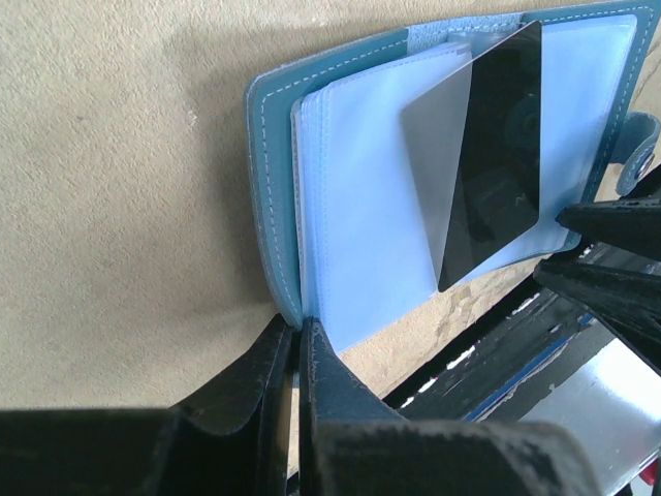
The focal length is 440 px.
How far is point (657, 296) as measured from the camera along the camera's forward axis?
0.468 ft

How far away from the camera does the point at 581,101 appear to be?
15.5 centimetres

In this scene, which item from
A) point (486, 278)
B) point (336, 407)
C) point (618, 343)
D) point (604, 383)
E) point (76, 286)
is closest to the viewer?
point (336, 407)

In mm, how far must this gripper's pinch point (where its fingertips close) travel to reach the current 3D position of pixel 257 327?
20

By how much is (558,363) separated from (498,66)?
8.88 inches

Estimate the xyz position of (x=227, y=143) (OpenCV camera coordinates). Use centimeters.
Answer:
(-2.8, -2.9, 12.1)

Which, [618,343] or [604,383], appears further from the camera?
[604,383]

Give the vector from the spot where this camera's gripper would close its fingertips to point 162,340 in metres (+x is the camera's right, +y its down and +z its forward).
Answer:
(-0.044, 0.005, -0.004)

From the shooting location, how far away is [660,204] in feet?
0.501

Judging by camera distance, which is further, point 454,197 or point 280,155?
point 454,197

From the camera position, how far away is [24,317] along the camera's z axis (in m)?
0.118

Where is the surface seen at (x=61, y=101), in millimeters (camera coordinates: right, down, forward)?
(-60, -33, 97)

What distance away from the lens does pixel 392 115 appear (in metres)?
0.119

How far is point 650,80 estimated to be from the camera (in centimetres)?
19.6

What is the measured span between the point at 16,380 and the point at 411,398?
0.580 ft

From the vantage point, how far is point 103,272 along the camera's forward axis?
122 millimetres

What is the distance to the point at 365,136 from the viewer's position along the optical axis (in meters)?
0.117

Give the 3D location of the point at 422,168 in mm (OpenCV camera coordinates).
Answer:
(28, -24, 135)

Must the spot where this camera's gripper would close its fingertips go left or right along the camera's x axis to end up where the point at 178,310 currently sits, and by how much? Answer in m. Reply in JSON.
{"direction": "left", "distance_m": 0.038}

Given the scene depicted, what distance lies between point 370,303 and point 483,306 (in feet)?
0.324

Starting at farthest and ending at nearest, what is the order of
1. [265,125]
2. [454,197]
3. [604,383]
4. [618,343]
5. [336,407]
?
[604,383]
[618,343]
[454,197]
[265,125]
[336,407]

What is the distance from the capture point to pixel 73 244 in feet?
0.376

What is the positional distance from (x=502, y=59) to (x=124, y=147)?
107 mm

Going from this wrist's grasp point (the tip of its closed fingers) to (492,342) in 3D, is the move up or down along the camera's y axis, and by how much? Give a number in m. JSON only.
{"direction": "down", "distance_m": 0.026}

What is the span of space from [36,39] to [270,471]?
0.097 metres

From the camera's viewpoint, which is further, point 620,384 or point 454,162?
point 620,384

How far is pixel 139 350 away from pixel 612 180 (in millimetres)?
225
